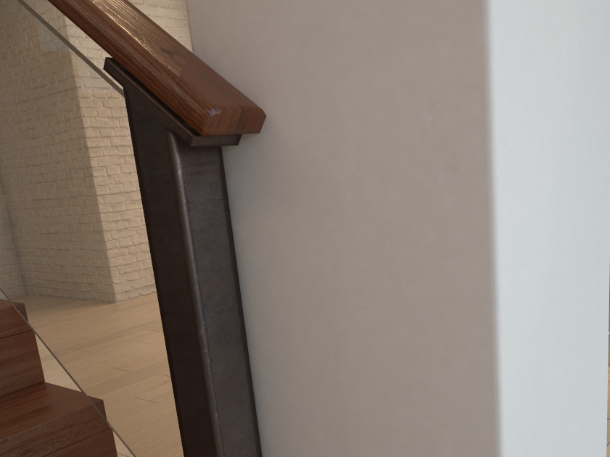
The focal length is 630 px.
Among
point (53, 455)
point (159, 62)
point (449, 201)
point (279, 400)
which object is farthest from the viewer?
point (53, 455)

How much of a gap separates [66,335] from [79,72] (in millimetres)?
492

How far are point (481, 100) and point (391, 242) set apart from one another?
0.19m

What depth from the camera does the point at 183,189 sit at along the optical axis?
0.88 m

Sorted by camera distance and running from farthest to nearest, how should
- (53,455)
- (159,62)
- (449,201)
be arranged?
(53,455) > (159,62) > (449,201)

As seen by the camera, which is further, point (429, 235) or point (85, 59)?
point (85, 59)

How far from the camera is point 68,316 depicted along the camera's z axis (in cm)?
119

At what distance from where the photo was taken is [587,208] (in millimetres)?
938

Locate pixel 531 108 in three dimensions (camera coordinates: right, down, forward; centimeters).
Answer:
(26, -14, 76)

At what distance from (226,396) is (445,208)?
44 cm

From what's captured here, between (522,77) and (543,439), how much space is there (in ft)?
1.53

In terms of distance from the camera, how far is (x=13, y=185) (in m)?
1.24

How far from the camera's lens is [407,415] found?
2.62 ft

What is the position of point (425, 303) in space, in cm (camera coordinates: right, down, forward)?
(15, 9, 76)

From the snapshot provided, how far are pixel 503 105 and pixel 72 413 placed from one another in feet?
3.20

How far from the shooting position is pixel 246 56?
0.89 metres

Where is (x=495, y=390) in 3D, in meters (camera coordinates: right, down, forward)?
(0.22, 0.19, 0.71)

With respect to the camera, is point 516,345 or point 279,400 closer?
point 516,345

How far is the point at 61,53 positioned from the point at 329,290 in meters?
0.59

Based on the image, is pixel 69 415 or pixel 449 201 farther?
pixel 69 415

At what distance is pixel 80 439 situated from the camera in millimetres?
1218

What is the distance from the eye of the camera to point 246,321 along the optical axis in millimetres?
964

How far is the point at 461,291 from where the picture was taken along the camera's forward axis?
0.73m
